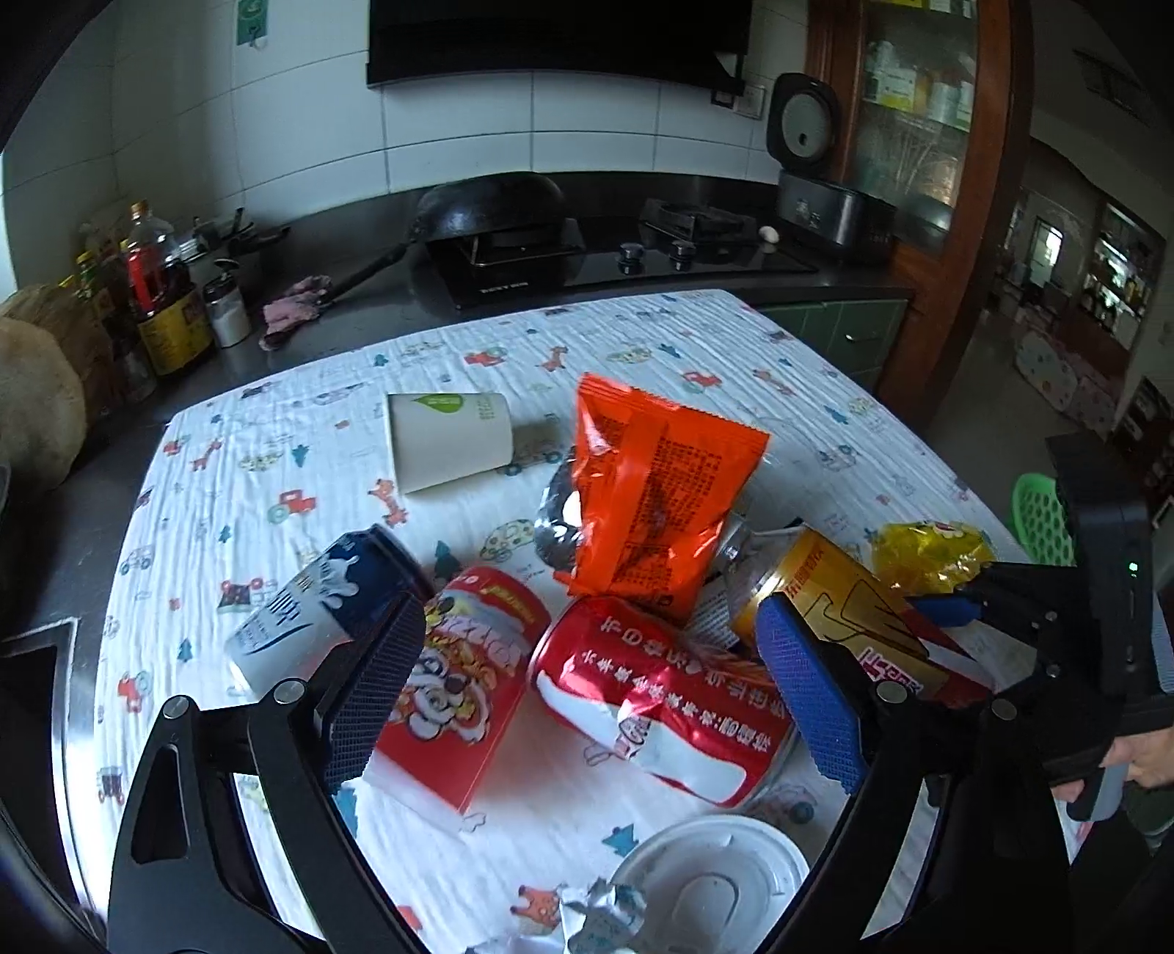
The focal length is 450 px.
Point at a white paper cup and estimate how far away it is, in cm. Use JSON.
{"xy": [446, 439], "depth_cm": 27.8}
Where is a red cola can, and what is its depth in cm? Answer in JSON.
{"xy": [706, 723], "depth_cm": 14.5}
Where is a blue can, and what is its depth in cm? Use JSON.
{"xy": [340, 597], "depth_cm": 17.7}
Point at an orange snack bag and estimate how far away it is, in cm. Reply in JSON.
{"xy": [662, 472], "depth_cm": 18.0}
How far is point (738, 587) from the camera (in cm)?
18.7
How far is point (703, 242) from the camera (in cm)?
83.8
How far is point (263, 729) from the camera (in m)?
0.054
